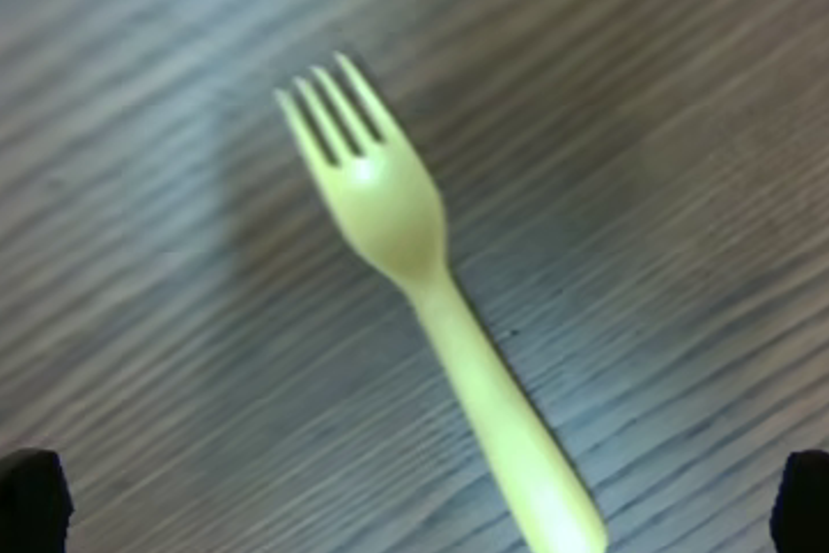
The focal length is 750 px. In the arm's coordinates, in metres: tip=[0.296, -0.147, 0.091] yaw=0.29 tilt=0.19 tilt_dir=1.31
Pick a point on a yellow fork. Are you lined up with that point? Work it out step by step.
Yellow fork: at (377, 189)
Spot straight below the gripper: (372, 262)
Gap right in the picture ≈ 0.001 m
Gap up in the picture ≈ 0.018 m
Picture right, in the arm's axes = (cos(yaw), sin(yaw)) = (cos(0.29), sin(0.29)) = (0.958, 0.286)
Picture up, in the arm's axes = (-sin(yaw), cos(yaw)) = (-0.286, 0.958)
Move = gap right * picture right + gap up * picture up = 0.001 * (0.958, 0.286) + 0.018 * (-0.286, 0.958) = (-0.004, 0.018) m
Goal = tip + move = (0.296, -0.147) + (-0.004, 0.018) = (0.292, -0.129) m
Distance to move = sqrt((-0.004)^2 + 0.018^2) = 0.018 m
Lined up (within 0.02 m)? 0.018 < 0.02, so yes
